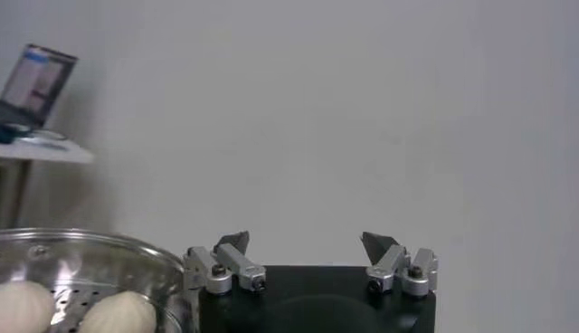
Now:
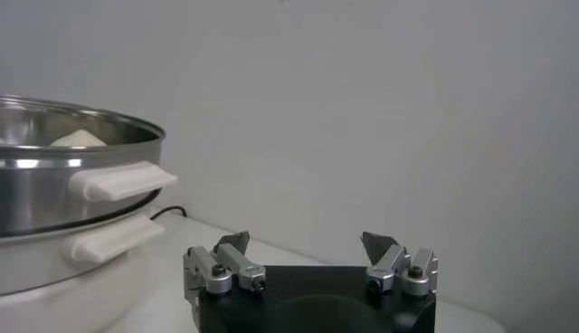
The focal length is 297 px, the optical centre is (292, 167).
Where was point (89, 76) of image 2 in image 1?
[189, 179]
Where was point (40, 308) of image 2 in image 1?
out of view
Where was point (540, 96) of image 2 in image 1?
out of view
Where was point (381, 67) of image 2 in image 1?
[555, 263]
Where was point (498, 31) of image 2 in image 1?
out of view
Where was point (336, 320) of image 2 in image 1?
on the gripper
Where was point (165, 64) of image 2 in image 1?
[256, 184]
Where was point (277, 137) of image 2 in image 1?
hidden
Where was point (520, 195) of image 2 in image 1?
out of view
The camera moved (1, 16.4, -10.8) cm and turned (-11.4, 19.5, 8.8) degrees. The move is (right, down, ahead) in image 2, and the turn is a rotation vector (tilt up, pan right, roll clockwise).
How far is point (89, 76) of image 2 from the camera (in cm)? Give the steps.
Match in image 1: (189, 179)
Lens distortion: small
Corrected for the turn = (189, 179) rotated by (11.4, -19.5, -8.8) degrees = (52, 144)
Shift in y = 144 - 76 = 68 px
Pixels from centre = 144 - 167 = -23 px
Depth = (focal length · move down - pixels from centre · move ahead) / shift = (297 · 16.4 - (-23) · (-10.8)) / 68 = (4870.8 - 248.4) / 68 = 4622.4 / 68 = 68.0 cm
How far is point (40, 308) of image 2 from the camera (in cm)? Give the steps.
Match in image 1: out of view, so can't triangulate
Estimated depth ≈ 26.1 cm
